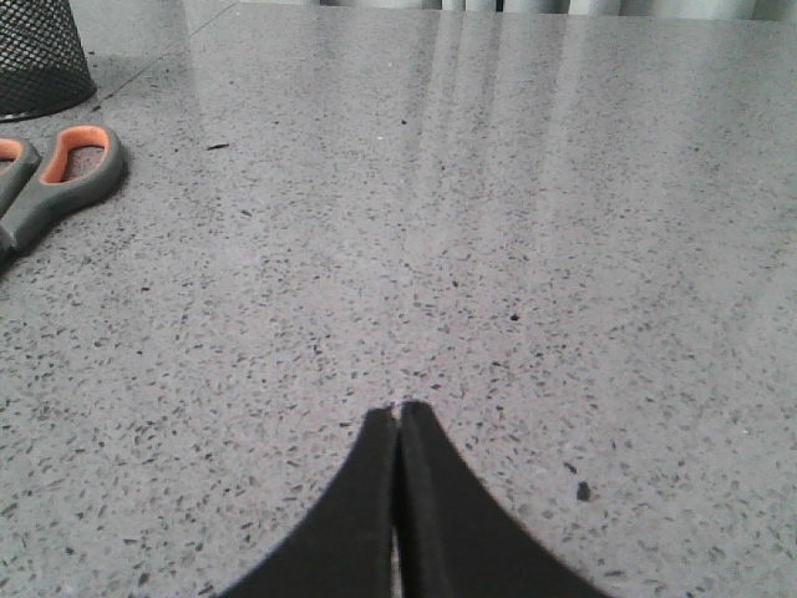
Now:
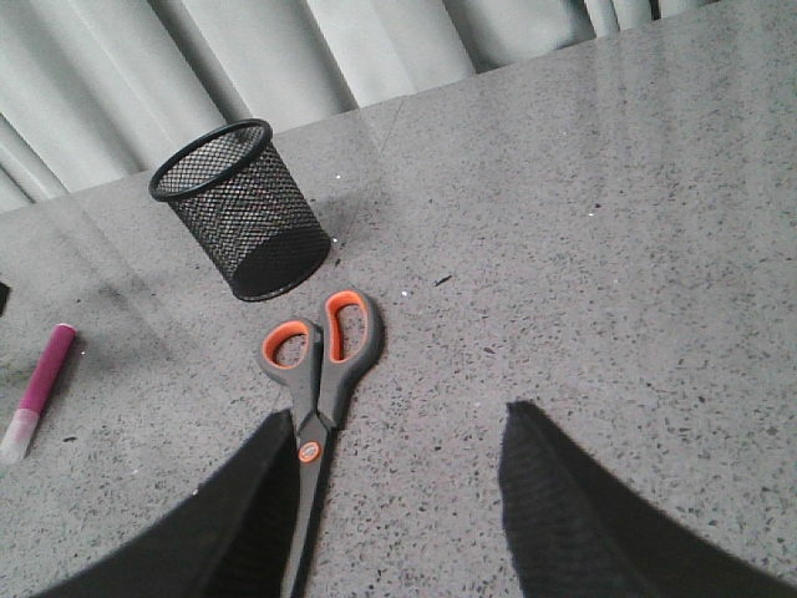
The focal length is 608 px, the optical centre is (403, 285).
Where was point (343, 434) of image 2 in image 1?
[24, 260]
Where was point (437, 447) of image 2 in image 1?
[145, 288]
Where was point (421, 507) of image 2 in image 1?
[97, 342]
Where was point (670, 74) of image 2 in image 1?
[499, 48]
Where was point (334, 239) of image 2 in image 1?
[101, 89]
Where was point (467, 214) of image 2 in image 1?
[267, 101]
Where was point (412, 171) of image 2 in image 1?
[221, 56]
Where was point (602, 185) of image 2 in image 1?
[413, 108]
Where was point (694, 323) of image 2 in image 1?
[466, 224]
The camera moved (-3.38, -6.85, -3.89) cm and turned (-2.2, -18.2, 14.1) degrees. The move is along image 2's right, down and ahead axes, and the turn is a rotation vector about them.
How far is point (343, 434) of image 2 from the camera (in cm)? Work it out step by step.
In image 1: (24, 260)
Lens distortion: small
With the camera's turn undone = (24, 260) rotated by (2.2, 18.2, -14.1) degrees = (255, 301)
Parallax in y = 301 - 434 = -133 px
Pixels from centre = 301 - 285 = 16 px
Depth = (focal length · move down - pixels from centre · move ahead) / parallax = (608 · (-6.85) - 16 · (-3.89)) / (-133) = (-4164.8 - (-62.24)) / (-133) = -4102.56 / (-133) = 30.8 cm
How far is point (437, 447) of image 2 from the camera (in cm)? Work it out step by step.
In image 1: (145, 288)
Lens distortion: small
With the camera's turn undone = (145, 288) rotated by (2.2, 18.2, -14.1) degrees = (355, 301)
Parallax in y = 301 - 447 = -146 px
Pixels from centre = 301 - 285 = 16 px
Depth = (focal length · move down - pixels from centre · move ahead) / parallax = (608 · (-6.85) - 16 · (-3.89)) / (-146) = (-4164.8 - (-62.24)) / (-146) = -4102.56 / (-146) = 28.1 cm
